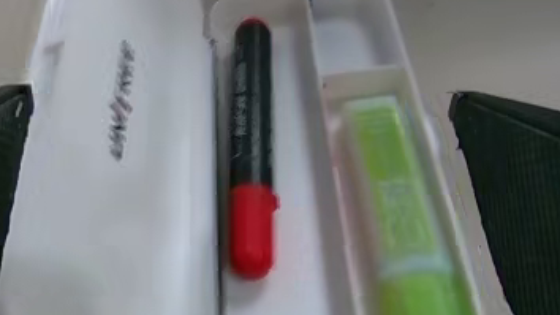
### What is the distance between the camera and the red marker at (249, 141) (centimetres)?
About 24.2 centimetres

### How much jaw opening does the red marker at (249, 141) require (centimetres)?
About 1.6 centimetres

